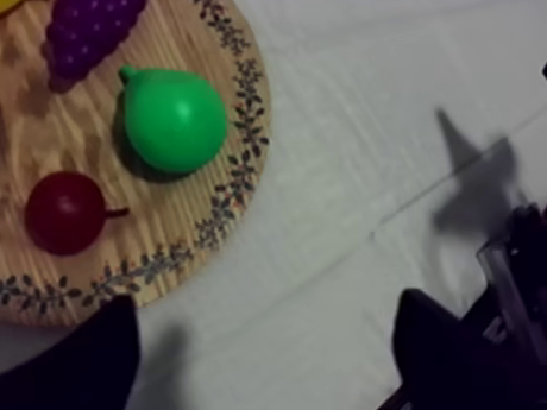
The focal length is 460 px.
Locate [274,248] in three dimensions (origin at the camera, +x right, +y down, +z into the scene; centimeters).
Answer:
(0.0, 3.3, 35.0)

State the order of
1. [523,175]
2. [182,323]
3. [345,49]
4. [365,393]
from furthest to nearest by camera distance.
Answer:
[523,175], [345,49], [365,393], [182,323]

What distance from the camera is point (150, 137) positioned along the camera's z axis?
27.5 centimetres

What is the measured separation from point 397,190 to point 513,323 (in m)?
0.198

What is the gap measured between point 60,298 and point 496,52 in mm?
582

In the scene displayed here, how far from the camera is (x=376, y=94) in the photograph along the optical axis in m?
0.428

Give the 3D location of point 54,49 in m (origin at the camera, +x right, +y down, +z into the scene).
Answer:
(-0.151, -0.108, 0.278)

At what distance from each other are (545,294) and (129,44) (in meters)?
0.451

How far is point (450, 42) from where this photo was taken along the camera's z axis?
0.503 metres

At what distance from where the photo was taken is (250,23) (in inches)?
15.16

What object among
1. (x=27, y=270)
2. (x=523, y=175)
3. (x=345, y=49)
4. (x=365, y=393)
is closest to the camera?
(x=27, y=270)

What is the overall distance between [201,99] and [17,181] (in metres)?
0.140

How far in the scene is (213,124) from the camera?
285mm

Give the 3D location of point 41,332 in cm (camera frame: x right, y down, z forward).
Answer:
(-15.5, 8.5, 27.1)

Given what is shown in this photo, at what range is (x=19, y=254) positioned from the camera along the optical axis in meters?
0.267

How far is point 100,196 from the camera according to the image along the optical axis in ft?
0.881

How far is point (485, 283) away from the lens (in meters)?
0.441

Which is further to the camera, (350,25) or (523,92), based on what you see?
(523,92)

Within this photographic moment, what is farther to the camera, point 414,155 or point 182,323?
point 414,155

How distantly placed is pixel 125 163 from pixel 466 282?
1.106ft

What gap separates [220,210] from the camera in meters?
0.327

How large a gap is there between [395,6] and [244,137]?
0.883ft
